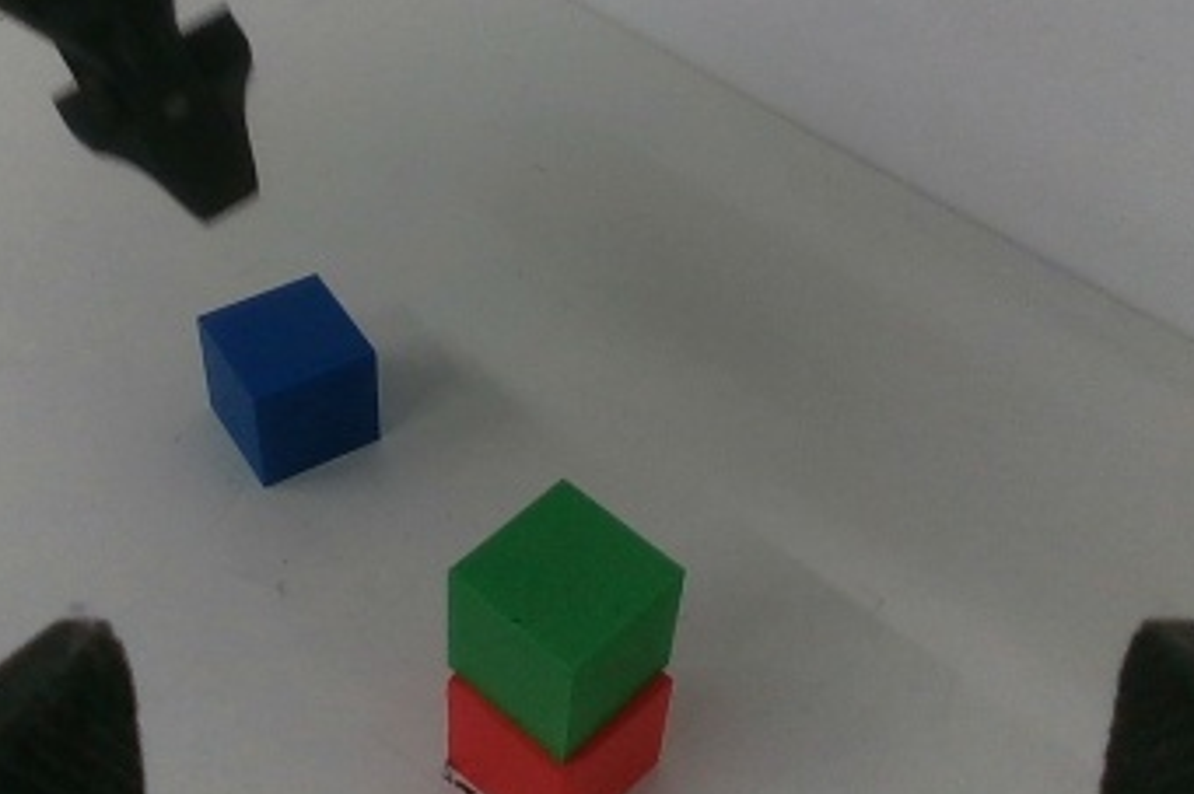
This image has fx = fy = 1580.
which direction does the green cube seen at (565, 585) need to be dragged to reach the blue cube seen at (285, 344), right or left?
left
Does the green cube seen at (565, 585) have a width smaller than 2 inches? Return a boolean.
false
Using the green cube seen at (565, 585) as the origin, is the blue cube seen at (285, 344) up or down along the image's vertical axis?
up
